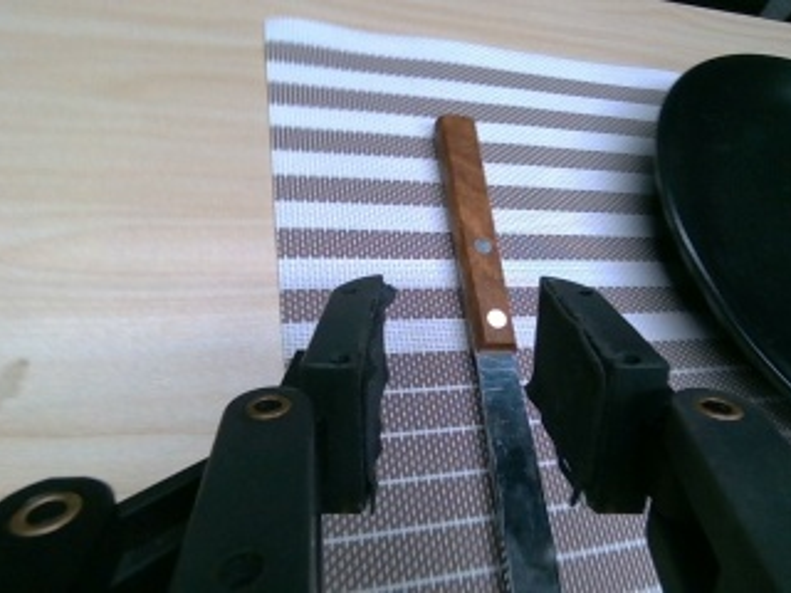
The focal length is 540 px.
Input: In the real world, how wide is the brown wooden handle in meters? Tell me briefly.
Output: Around 0.015 m, I'd say.
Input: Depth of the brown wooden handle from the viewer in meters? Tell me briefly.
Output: About 0.170 m from the camera.
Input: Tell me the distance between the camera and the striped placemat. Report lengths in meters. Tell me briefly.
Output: Somewhere near 0.216 m.
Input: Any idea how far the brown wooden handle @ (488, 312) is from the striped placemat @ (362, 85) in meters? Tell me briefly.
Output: About 0.111 m, straight-line.
